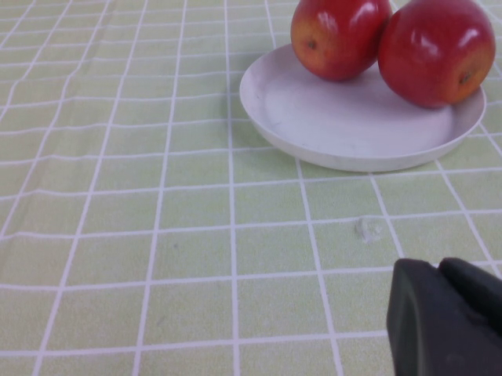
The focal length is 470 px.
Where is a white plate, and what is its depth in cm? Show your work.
Position in the image: (353, 129)
Edge pixels: (239, 92), (464, 138)
Size in pixels = sqrt((464 - 239)^2 + (138 - 92)^2) = 230 px
Real size ≈ 16.7 cm
Distance from the camera = focal length * real size / size in pixels = 470 * 16.7 / 230 = 34.1 cm
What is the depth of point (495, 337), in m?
0.075
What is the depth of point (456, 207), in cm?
29.8
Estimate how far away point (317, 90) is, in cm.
40.7
